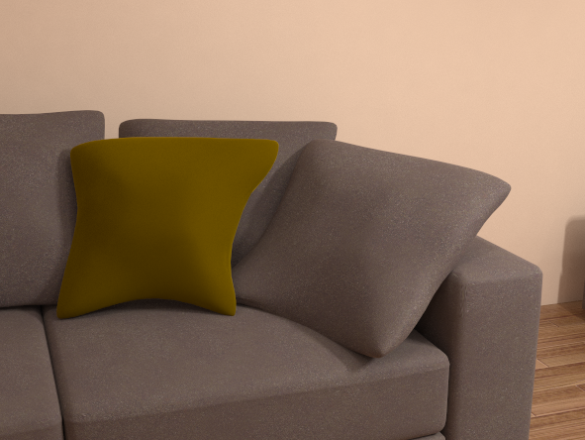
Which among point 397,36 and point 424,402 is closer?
point 424,402

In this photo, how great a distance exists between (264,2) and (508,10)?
1059mm

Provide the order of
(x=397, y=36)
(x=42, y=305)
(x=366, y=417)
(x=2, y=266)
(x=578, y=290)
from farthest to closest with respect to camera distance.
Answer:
(x=578, y=290) → (x=397, y=36) → (x=42, y=305) → (x=2, y=266) → (x=366, y=417)

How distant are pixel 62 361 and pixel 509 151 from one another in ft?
7.78

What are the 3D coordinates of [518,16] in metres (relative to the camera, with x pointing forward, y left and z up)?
(3.79, -0.94, 0.84)

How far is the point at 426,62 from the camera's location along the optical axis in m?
3.70

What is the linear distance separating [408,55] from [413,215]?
1.45 metres

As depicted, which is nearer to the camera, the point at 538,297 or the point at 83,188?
the point at 538,297

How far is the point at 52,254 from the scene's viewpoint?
8.60ft

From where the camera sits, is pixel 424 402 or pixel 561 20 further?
pixel 561 20

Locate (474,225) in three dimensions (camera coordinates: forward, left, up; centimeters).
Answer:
(236, -48, -2)

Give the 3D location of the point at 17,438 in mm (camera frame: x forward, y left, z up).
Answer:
(1988, 642, -509)

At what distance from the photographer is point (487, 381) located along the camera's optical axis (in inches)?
94.4

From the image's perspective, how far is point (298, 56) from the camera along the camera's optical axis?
351cm

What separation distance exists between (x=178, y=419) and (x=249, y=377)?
210 millimetres

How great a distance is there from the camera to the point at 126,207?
253 cm

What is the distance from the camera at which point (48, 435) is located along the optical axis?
2.02 m

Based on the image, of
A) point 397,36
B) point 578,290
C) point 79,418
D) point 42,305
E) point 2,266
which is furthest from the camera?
point 578,290

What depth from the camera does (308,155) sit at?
109 inches

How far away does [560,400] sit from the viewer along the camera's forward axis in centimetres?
326

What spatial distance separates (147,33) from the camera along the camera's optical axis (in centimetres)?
330

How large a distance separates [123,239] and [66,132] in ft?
1.64

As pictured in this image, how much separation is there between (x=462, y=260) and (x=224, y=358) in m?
0.71
